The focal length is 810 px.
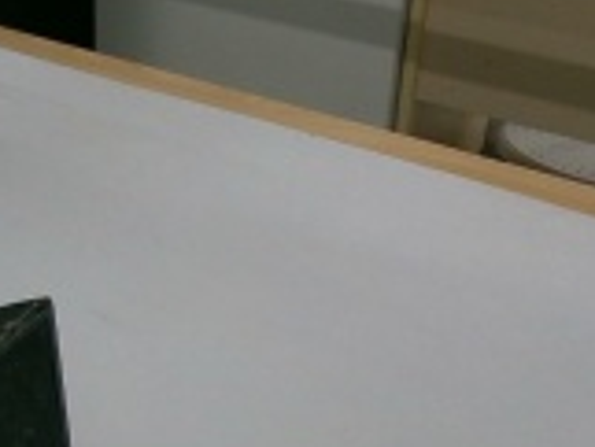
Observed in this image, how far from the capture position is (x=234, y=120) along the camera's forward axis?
496 millimetres

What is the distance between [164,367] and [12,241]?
0.111 metres

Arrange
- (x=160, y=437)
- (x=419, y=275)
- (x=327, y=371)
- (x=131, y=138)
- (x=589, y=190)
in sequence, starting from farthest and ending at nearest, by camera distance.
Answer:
(x=589, y=190), (x=131, y=138), (x=419, y=275), (x=327, y=371), (x=160, y=437)

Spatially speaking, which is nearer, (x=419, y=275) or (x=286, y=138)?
(x=419, y=275)

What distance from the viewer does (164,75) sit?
2.011 ft

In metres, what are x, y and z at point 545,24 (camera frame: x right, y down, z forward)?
(0.438, -0.350, 1.412)

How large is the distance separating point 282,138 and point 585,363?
242 mm

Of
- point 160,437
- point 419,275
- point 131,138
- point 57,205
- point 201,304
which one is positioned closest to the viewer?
point 160,437

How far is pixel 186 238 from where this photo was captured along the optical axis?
14.03 inches

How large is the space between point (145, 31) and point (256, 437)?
1.715 metres

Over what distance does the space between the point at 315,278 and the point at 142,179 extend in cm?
12.2

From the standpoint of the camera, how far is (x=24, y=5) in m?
1.487

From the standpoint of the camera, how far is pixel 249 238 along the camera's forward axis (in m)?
0.360

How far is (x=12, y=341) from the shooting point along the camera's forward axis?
3.34 inches

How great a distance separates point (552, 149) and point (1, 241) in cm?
175.9

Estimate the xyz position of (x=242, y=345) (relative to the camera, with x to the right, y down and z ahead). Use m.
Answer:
(-0.019, 0.044, 0.287)

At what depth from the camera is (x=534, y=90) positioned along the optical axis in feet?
4.835

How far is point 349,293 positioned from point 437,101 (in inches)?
51.90

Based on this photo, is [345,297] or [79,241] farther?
[79,241]

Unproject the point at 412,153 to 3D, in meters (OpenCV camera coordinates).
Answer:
(0.076, -0.045, 0.526)

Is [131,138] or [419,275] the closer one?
[419,275]

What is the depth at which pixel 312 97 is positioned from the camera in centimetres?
167.9

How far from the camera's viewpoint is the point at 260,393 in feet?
0.862
